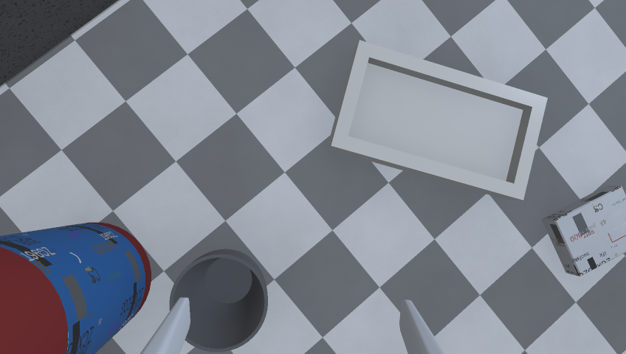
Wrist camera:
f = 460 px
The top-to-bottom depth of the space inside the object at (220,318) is 6.4 centimetres.
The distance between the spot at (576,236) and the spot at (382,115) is 15.2 centimetres.
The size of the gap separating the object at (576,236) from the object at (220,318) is 19.5 centimetres.
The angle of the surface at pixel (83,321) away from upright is 0°.
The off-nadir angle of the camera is 7°.
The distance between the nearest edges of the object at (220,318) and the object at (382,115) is 8.4 centimetres.
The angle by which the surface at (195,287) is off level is 78°.
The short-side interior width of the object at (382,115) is 5.2 centimetres.
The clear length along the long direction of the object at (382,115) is 11.3 centimetres.
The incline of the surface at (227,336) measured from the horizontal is 88°.
